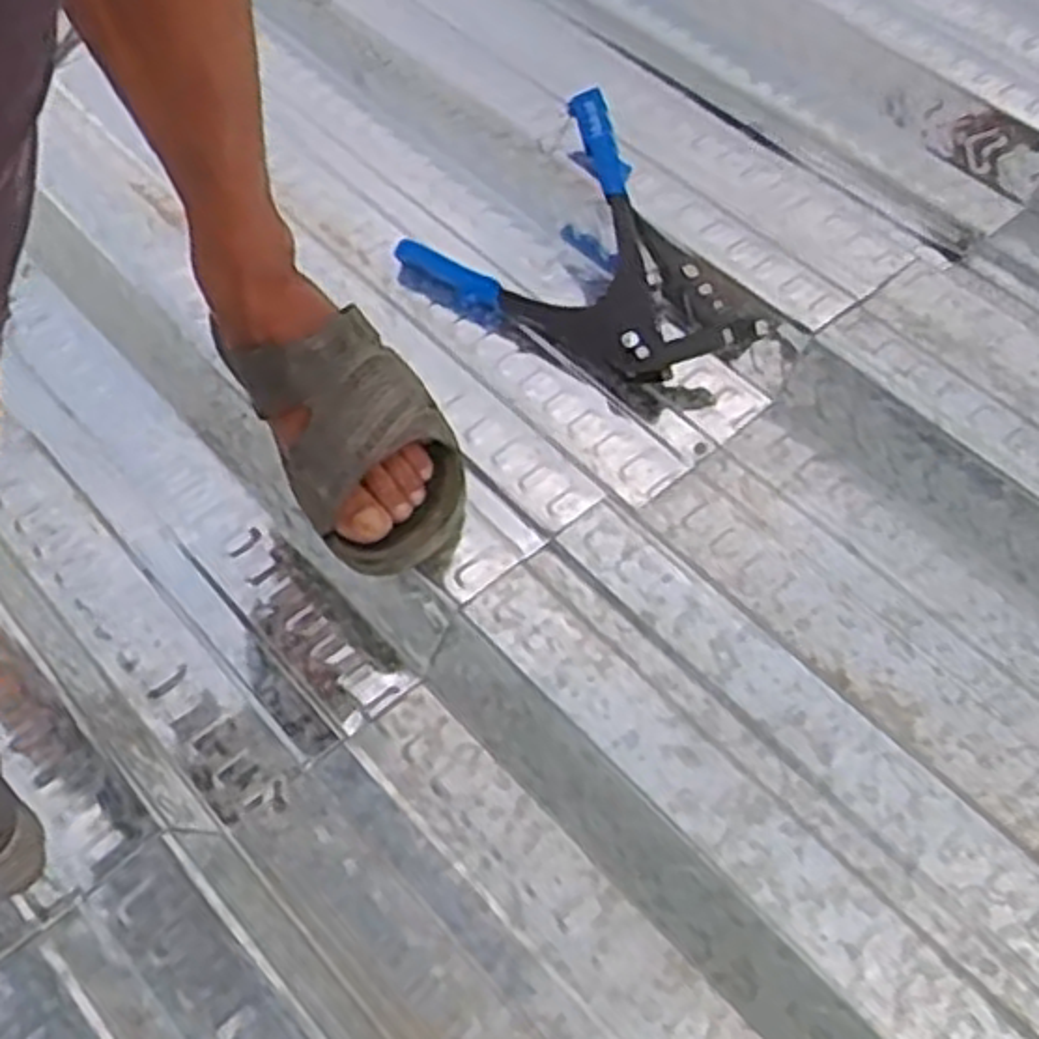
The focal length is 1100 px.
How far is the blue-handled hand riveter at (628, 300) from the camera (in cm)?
84.4
